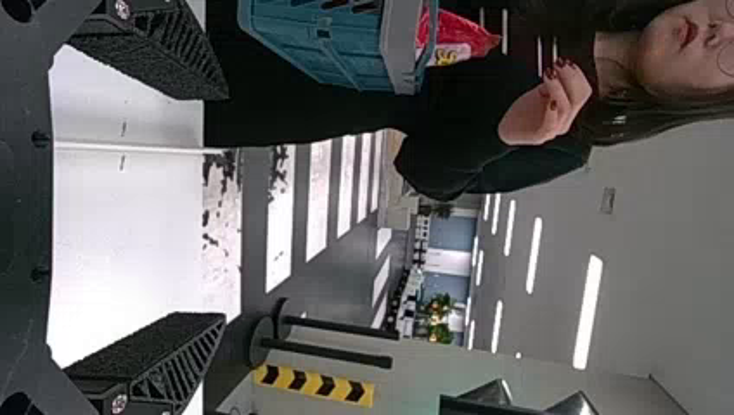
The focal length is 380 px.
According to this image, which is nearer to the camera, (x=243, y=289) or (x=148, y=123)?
(x=148, y=123)

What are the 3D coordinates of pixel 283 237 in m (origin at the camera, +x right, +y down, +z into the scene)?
(-0.611, 0.233, 2.731)

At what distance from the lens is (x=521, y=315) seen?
21.705 ft

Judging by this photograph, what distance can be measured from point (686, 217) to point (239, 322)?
296.2 centimetres

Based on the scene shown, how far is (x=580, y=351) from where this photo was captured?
12.685 feet

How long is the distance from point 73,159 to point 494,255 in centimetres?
1055.2

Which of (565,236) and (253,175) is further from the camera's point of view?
(565,236)

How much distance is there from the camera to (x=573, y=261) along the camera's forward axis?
442.2cm

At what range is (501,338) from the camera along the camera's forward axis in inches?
315.43

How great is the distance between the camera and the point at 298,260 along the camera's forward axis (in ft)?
10.138

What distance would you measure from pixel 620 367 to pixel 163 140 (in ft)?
12.562

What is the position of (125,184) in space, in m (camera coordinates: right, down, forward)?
(-0.271, -0.024, 0.418)

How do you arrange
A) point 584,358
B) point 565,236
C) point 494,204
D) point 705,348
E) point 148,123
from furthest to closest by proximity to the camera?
point 494,204
point 565,236
point 584,358
point 705,348
point 148,123

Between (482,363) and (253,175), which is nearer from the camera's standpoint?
(253,175)

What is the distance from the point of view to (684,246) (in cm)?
245.8

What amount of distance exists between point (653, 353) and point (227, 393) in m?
2.923

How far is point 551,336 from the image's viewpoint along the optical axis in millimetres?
4950

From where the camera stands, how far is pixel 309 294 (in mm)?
3406

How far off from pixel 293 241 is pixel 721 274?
107.29 inches

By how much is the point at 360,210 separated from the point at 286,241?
8.302 ft

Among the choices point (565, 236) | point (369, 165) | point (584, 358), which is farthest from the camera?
point (369, 165)

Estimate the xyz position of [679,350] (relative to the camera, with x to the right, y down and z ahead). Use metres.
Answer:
(2.026, 0.940, 2.413)

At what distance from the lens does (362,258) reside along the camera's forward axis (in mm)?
5703
